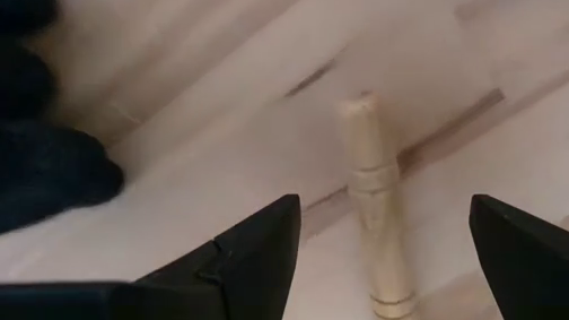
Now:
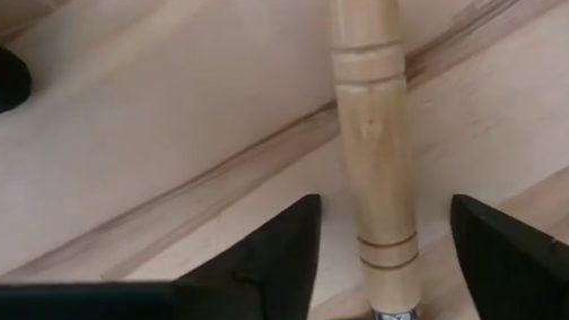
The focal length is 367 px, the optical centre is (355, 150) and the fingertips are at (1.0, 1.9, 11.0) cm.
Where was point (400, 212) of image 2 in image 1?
[400, 278]
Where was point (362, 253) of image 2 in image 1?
[374, 306]
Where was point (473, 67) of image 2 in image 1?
[460, 156]
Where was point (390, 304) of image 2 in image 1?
out of view
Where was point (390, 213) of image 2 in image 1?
[393, 280]
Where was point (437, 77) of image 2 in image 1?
[432, 164]
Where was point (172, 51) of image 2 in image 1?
[226, 151]
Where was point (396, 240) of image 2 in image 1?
[398, 298]
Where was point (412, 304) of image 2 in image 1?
out of view
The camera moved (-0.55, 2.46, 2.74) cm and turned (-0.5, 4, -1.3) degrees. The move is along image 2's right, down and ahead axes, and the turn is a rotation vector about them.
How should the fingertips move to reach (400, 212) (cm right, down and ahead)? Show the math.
In image 1: (400, 278)
Lens distortion: small
With the camera's turn undone = (400, 278) rotated by (0.5, -4, 1.3) degrees = (371, 274)
Shift in y = 274 − 212 = 62 px
Pixels from centre = 274 − 150 = 124 px
Depth = (focal length × move down − pixels from centre × move ahead) / shift = (367 × 2.46 − 124 × 2.74) / 62 = (902.82 − 339.76) / 62 = 563.06 / 62 = 9.1 cm
Right of the camera = (x − centre x) × depth / focal length = (400 − 355) × 9.1 / 367 = 1.1 cm
Down from the camera = (y − centre y) × depth / focal length = (212 − 150) × 9.1 / 367 = 1.5 cm
From the fingertips = (right, down, depth) − fingertips = (1.1, 1.5, 9.1) − (1.0, 1.9, 11.0) = (0.1, -0.4, -1.9) cm
Would closing now pinch that exact spot? yes
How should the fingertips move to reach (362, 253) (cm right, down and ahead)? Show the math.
In image 1: (374, 306)
Lens distortion: small
With the camera's turn undone = (374, 306) rotated by (0.5, -4, 1.3) degrees = (345, 302)
Shift in y = 302 − 253 = 49 px
Pixels from centre = 302 − 150 = 152 px
Depth = (focal length × move down − pixels from centre × move ahead) / shift = (367 × 2.46 − 152 × 2.74) / 49 = (902.82 − 416.48) / 49 = 486.34 / 49 = 9.9 cm
Right of the camera = (x − centre x) × depth / focal length = (362 − 355) × 9.9 / 367 = 0.2 cm
Down from the camera = (y − centre y) × depth / focal length = (253 − 150) × 9.9 / 367 = 2.8 cm
From the fingertips = (right, down, depth) − fingertips = (0.2, 2.8, 9.9) − (1.0, 1.9, 11.0) = (-0.8, 0.9, -1.1) cm
Would closing now pinch that exact spot? yes
